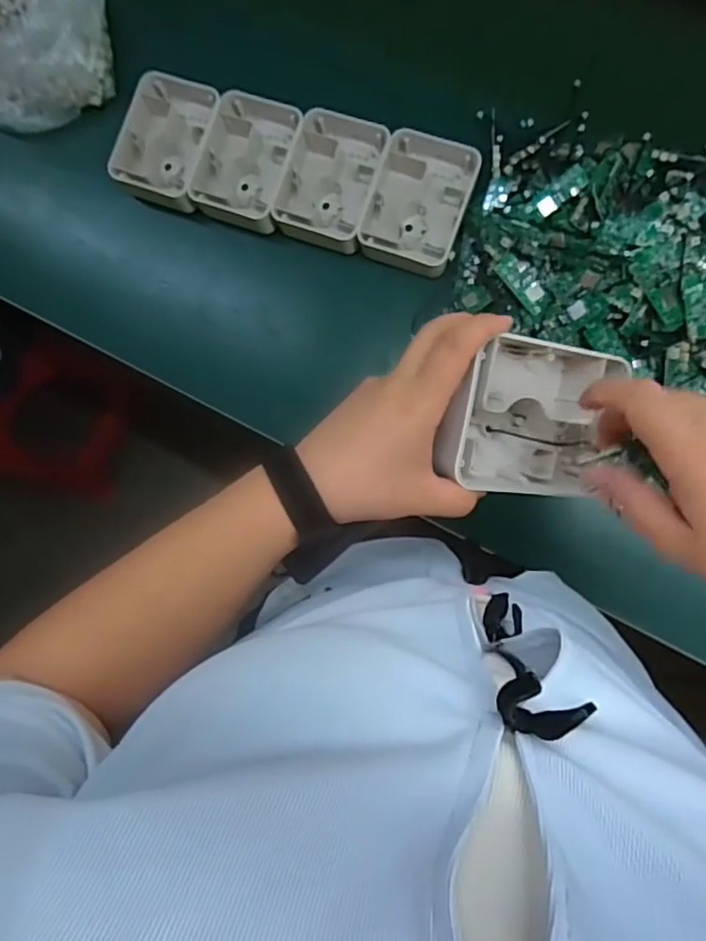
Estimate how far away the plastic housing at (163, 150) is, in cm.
66.1
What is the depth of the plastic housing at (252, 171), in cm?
64.5
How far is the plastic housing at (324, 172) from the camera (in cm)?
63.7
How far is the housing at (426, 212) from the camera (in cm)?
62.9
